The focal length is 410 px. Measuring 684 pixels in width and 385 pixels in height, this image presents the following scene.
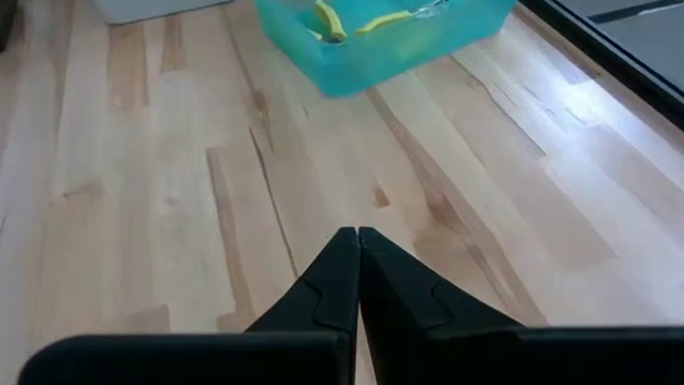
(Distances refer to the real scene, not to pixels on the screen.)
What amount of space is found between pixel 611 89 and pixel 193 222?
0.405m

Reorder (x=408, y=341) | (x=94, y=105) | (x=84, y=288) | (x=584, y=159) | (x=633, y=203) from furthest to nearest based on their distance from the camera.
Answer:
(x=94, y=105)
(x=584, y=159)
(x=633, y=203)
(x=84, y=288)
(x=408, y=341)

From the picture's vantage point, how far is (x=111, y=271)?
289 mm

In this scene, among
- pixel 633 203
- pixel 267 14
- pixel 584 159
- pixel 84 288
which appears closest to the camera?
pixel 84 288

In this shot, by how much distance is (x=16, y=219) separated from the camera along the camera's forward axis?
31.5cm

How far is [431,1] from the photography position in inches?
19.88

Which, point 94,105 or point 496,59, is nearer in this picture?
point 94,105

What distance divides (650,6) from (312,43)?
238.5 centimetres

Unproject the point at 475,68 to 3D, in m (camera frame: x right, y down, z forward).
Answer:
(0.137, -0.127, 0.425)

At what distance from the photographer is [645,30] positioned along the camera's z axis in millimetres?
1911

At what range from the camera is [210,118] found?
0.385 metres

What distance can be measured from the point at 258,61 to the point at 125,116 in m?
0.147

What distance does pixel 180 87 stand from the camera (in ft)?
1.355

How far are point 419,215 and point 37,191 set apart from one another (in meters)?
0.316

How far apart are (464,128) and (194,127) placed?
0.248 meters

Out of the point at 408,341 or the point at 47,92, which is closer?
the point at 408,341

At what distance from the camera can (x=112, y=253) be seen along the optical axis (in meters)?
0.298

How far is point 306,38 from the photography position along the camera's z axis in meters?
0.373

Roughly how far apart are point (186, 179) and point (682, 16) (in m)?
2.510

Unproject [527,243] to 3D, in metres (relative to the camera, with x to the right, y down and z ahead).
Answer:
(0.133, 0.037, 0.303)

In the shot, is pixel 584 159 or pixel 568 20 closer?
pixel 584 159

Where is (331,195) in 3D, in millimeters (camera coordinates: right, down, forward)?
(-9, 2, 329)

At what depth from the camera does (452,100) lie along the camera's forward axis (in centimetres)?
39.7
